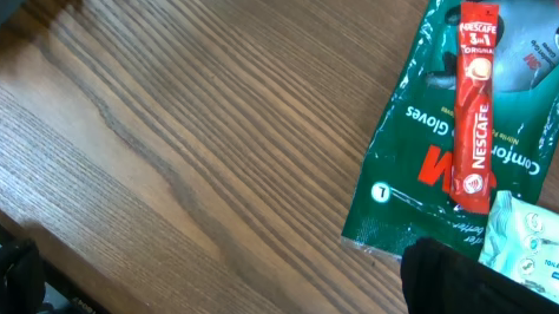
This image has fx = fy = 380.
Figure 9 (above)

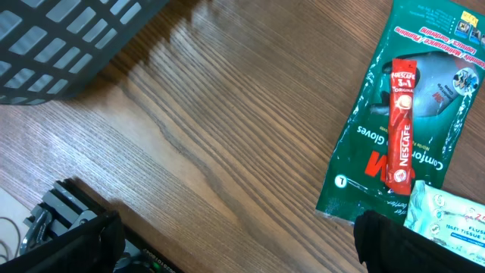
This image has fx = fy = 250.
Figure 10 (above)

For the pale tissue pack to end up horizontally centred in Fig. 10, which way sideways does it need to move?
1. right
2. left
2.

